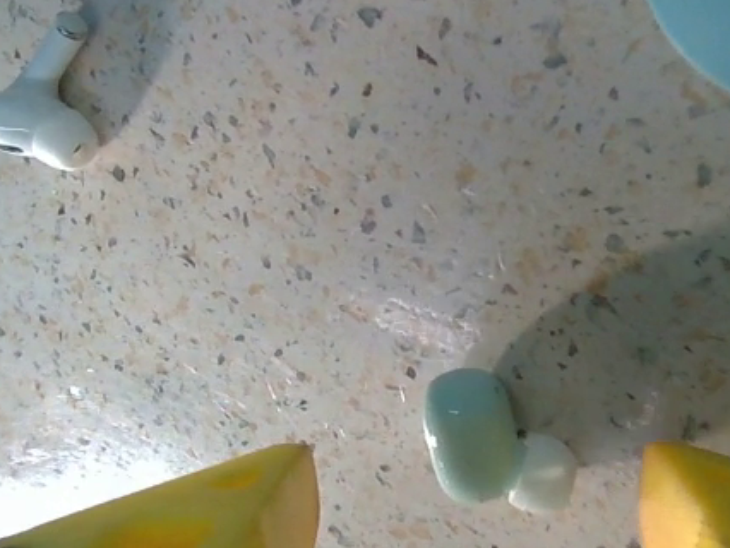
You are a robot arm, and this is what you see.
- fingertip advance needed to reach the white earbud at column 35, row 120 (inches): 2.4
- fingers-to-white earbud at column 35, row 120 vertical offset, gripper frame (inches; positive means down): -1.3
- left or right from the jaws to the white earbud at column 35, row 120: left
